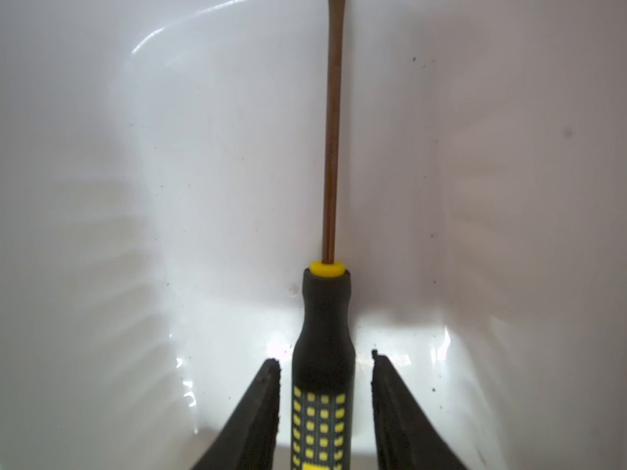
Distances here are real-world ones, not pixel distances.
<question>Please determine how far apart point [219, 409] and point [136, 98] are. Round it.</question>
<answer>6 inches.</answer>
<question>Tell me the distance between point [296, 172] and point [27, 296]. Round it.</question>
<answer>4 inches.</answer>
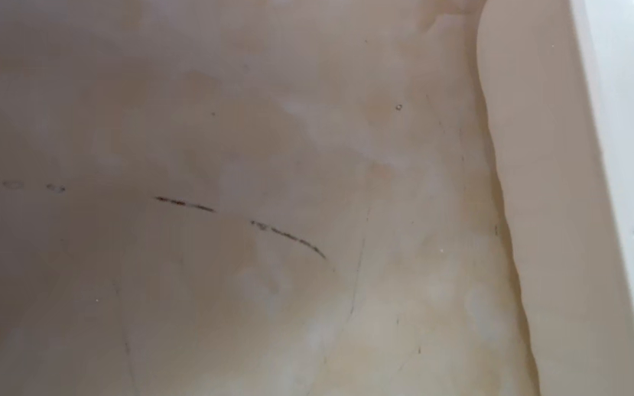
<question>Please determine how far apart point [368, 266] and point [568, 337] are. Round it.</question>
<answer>3 inches.</answer>
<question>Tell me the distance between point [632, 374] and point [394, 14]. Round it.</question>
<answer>5 inches.</answer>
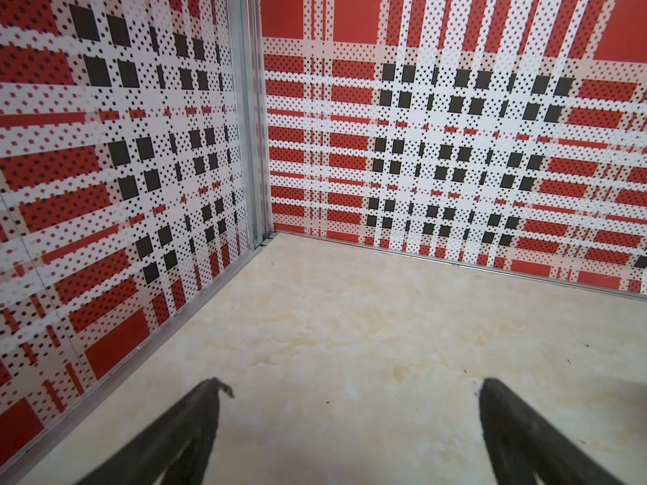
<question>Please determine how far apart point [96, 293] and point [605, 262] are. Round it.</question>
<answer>30 inches.</answer>
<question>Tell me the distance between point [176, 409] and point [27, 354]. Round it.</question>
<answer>11 inches.</answer>
